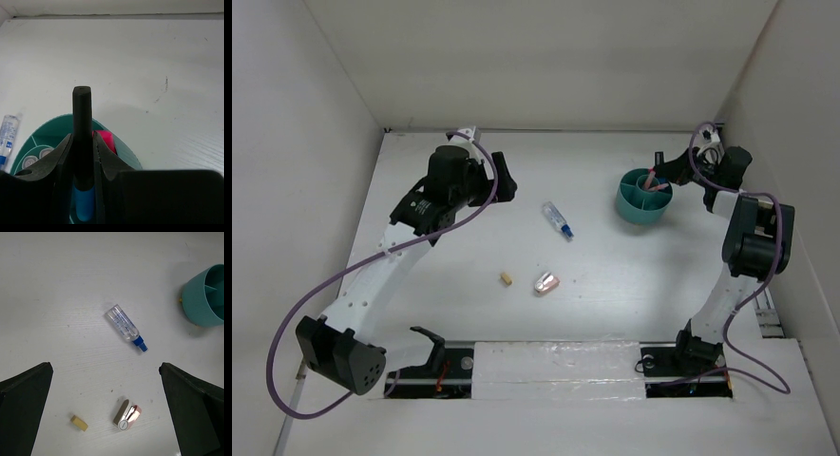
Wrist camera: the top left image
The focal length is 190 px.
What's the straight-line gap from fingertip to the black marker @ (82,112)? 3.5 cm
